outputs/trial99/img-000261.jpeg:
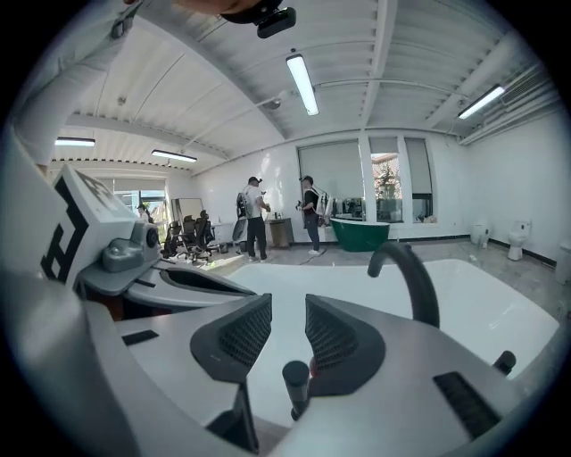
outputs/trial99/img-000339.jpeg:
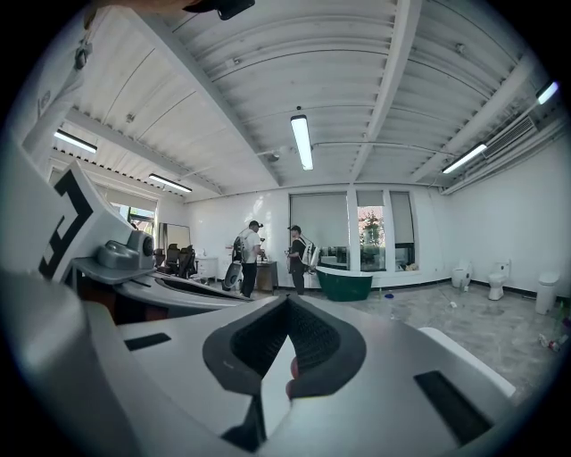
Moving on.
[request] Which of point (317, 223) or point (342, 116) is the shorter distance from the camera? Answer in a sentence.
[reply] Comparing point (317, 223) and point (342, 116), the smaller distance from the camera belongs to point (342, 116).
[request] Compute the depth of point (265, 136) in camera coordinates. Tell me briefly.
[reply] The z-distance from the camera to point (265, 136) is 6.1ft.
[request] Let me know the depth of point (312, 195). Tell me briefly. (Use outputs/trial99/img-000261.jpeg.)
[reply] The camera sees point (312, 195) at a depth of 8.2ft.
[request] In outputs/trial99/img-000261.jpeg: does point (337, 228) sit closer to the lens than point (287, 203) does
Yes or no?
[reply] yes
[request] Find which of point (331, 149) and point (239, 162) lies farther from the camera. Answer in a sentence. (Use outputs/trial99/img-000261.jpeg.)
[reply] Depth comparison of point (331, 149) and point (239, 162): the farther is point (239, 162).
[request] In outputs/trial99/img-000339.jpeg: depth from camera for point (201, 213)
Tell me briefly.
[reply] Point (201, 213) appears at a camera distance of 13.3ft.
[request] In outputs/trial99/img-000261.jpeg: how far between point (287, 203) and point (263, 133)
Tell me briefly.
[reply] From point (287, 203) to point (263, 133) it is 6.0ft.
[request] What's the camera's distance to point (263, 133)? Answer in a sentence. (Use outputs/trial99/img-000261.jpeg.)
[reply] The distance from the camera to point (263, 133) comes out to 9.0ft.
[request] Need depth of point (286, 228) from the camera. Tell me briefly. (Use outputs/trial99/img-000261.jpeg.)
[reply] The camera sees point (286, 228) at a depth of 10.6ft.
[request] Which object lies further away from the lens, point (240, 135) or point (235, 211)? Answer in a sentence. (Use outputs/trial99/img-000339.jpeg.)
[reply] Given point (240, 135) and point (235, 211), the farther one from the lens is point (235, 211).
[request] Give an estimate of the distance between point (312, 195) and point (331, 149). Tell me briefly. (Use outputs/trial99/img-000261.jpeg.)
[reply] Point (331, 149) lies at a distance from point (312, 195) of about 5.1ft.
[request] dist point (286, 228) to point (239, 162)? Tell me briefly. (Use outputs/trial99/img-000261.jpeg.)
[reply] Point (239, 162) lies at a distance from point (286, 228) of about 8.0ft.
